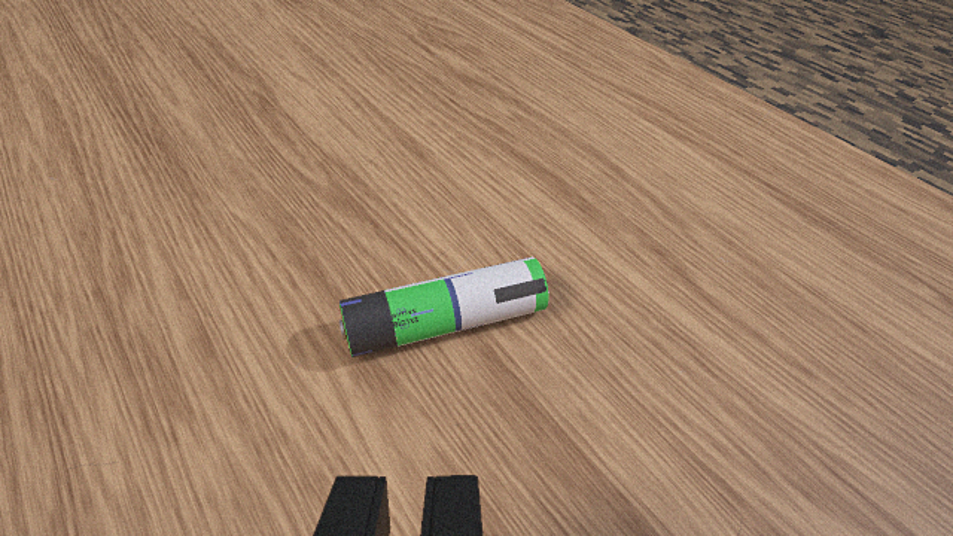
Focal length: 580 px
The left/right gap between the gripper fingers and the battery measures 1 mm right.
The photo places the battery at a depth of 177 mm.
The side-to-side move that centers the gripper on pixel x=70, y=483 is 97 mm left.
To line the gripper up with pixel x=301, y=285, it needs to move 50 mm left.
To line the gripper up with pixel x=733, y=414, it needs to move 88 mm right.
The distance from the camera to pixel x=70, y=483 is 154 mm.
